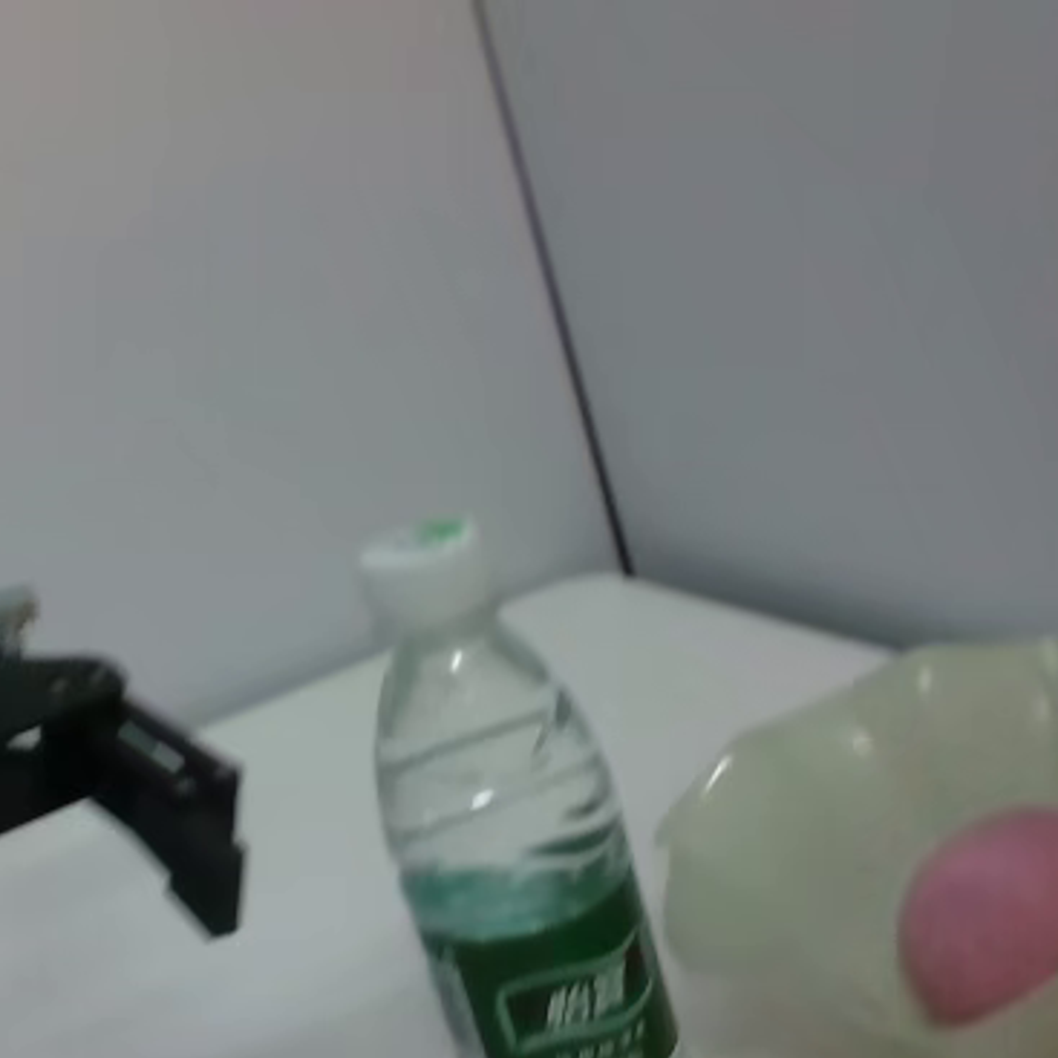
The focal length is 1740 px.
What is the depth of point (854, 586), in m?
0.780
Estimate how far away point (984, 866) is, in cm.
44.3
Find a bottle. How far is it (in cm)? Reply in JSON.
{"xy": [494, 791], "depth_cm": 42.6}
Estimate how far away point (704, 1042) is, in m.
0.511
